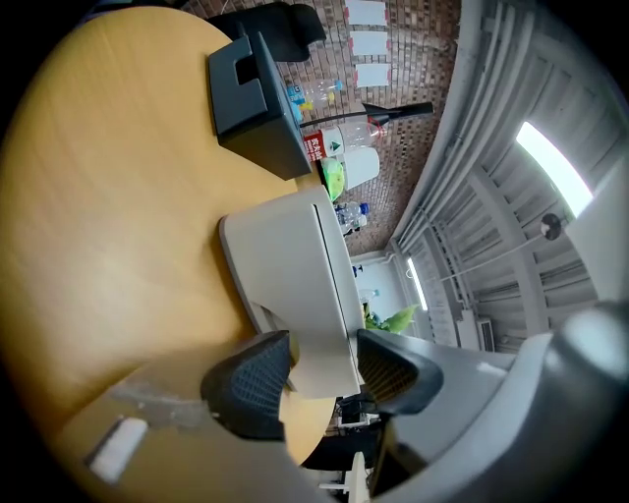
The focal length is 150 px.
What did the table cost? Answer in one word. Unknown
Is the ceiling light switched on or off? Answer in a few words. Switched on
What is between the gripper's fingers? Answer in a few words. A light grey boxy object
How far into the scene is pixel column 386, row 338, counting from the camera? 7.0 cm
